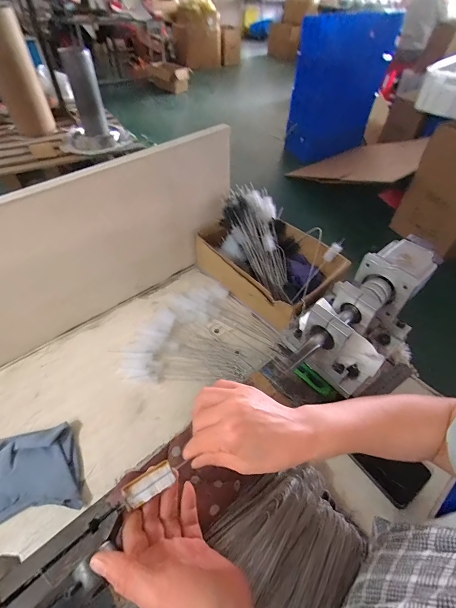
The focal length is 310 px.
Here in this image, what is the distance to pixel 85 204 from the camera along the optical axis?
1.761 ft

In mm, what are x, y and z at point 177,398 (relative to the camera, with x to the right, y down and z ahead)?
(-85, 161, 522)

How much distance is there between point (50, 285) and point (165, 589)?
485mm

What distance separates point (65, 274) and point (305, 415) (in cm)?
48.2

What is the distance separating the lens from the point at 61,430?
1.527 ft

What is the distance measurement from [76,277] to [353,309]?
1.604ft

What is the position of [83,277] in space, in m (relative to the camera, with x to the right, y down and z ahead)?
(-0.276, -0.051, 0.588)

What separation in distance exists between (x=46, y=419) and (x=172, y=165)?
1.600 feet

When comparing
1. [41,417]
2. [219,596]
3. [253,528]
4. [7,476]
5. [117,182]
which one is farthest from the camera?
[117,182]

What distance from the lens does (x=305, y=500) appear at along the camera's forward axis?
15.28 inches

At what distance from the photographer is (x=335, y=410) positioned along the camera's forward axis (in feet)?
1.046

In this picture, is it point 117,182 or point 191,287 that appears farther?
point 191,287

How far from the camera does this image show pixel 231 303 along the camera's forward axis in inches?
26.07

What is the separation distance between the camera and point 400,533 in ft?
0.905

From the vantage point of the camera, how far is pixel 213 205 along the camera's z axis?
659 mm

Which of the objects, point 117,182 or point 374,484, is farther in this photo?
point 117,182

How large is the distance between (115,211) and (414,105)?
2.561m

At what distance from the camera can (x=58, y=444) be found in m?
0.453

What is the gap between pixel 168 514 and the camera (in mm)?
303

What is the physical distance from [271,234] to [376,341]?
0.995 feet

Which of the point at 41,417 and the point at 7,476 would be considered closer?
the point at 7,476

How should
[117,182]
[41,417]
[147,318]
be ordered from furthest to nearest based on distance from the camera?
[147,318] → [117,182] → [41,417]

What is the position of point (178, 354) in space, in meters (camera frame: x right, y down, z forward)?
(-0.092, 0.093, 0.569)
